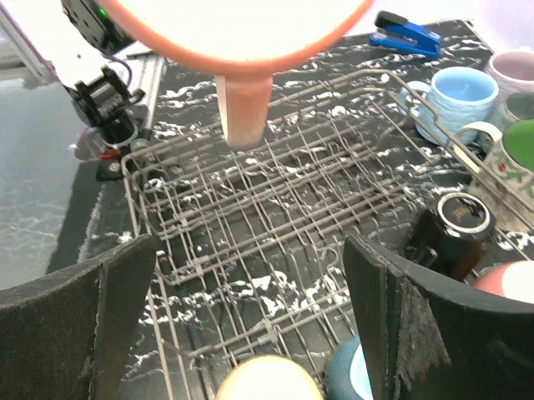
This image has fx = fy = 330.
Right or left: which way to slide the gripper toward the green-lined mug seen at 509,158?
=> Right.
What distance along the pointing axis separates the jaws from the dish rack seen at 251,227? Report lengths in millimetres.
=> 198 millimetres.
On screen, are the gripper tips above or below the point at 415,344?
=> Above.
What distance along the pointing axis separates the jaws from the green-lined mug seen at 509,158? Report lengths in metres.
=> 0.191 metres.
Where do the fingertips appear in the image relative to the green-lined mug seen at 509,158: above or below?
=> Below.
